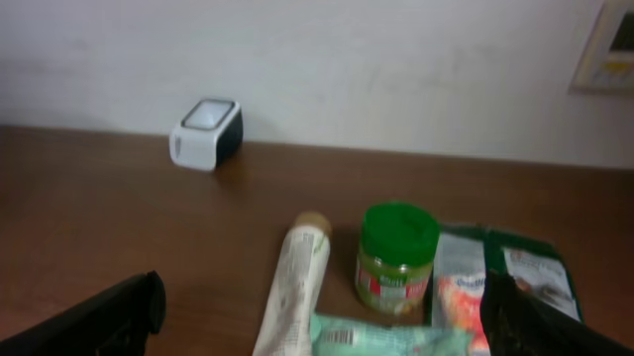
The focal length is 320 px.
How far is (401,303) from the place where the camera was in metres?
0.282

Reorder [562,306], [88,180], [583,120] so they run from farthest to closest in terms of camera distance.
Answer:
1. [583,120]
2. [88,180]
3. [562,306]

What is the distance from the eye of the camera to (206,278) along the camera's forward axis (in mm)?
327

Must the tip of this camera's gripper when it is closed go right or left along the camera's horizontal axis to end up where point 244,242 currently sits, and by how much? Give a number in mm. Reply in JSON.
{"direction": "left", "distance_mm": 82}

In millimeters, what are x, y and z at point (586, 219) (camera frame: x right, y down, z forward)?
(370, 57, 432)

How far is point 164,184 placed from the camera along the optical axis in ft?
1.615

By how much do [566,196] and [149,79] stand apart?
2.475 ft

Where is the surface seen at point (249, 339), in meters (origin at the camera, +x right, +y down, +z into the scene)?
(-0.054, 0.137, 0.268)

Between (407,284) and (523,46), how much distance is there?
0.462 m

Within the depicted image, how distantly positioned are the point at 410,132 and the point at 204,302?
0.461m

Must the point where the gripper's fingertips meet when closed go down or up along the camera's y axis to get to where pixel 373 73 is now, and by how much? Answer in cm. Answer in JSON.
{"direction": "up", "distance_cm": 21.6}

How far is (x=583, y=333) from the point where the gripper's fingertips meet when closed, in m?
0.062

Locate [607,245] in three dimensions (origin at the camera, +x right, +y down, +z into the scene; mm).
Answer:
(354, 83, 384)

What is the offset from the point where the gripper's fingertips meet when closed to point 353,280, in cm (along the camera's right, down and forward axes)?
(4.0, 7.1, 23.3)

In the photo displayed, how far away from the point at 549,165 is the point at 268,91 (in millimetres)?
532

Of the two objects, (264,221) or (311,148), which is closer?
(264,221)

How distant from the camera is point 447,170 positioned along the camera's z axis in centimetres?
55.4

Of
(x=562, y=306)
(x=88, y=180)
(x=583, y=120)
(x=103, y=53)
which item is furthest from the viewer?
(x=103, y=53)

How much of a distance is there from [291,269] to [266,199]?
190 mm

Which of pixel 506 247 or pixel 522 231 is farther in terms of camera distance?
pixel 522 231

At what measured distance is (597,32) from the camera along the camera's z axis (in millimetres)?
482

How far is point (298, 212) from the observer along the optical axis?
43.4 centimetres

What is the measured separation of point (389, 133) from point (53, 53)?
0.677 metres

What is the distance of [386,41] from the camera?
0.536 m

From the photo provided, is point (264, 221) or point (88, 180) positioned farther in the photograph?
point (88, 180)

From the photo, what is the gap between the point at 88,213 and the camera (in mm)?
422

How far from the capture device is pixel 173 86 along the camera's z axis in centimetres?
62.6
